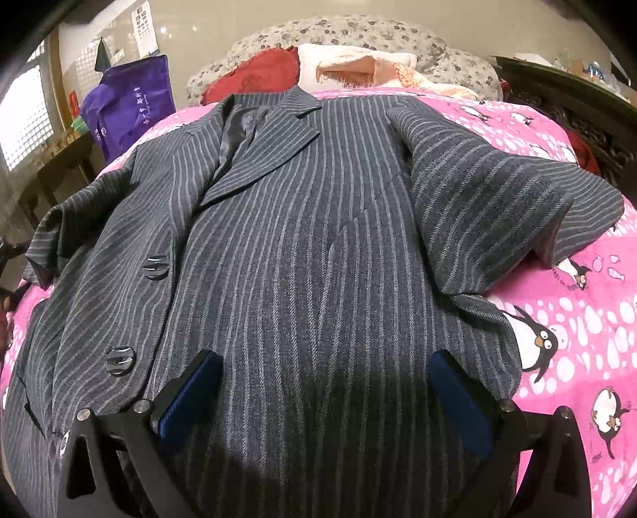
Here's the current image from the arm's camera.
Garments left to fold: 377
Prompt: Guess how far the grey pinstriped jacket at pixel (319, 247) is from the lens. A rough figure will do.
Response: 5 inches

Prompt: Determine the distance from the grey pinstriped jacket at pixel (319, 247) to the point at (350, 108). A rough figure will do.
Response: 7 inches

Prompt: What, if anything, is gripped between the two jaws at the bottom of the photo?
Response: Nothing, the jaws are open

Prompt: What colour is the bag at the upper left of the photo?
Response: The bag is purple.

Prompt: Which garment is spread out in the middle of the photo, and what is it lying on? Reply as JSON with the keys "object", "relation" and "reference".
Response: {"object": "striped jacket", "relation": "on", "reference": "pink penguin-print fabric"}

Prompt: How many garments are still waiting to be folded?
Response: 377 garments

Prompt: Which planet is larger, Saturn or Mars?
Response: Saturn is much larger than Mars.

